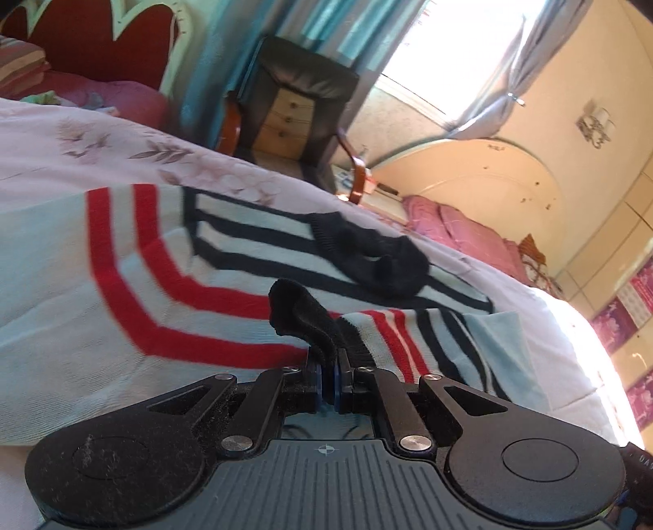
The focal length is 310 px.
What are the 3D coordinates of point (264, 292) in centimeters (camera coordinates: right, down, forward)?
(-4.3, 0.7, 21.2)

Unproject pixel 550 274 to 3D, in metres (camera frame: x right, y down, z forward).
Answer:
(2.070, -0.079, 2.270)

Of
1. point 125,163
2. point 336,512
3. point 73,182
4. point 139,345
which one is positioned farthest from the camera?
point 125,163

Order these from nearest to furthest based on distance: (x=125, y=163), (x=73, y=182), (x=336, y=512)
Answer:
1. (x=336, y=512)
2. (x=73, y=182)
3. (x=125, y=163)

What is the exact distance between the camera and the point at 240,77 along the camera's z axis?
101.6cm

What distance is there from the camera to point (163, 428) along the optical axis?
0.060m

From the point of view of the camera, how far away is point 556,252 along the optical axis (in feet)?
6.850

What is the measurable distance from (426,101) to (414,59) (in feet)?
0.799

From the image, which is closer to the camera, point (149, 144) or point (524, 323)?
point (149, 144)

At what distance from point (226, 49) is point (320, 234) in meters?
1.236

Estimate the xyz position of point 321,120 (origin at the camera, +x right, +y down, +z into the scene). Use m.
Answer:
(-0.019, -0.676, 1.151)

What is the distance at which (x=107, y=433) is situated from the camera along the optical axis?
0.175 feet

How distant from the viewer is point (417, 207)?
159.8 cm

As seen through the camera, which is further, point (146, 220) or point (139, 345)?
point (146, 220)

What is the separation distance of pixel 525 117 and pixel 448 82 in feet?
1.726

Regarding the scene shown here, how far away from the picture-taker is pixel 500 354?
0.301 metres

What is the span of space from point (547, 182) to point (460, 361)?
208.4 cm

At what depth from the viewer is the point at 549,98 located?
120.3 cm

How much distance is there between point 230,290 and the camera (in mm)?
198

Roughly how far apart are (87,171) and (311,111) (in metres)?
1.094

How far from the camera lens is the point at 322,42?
39.83 inches

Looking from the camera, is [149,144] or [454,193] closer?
[149,144]

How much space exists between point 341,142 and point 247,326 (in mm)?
1158
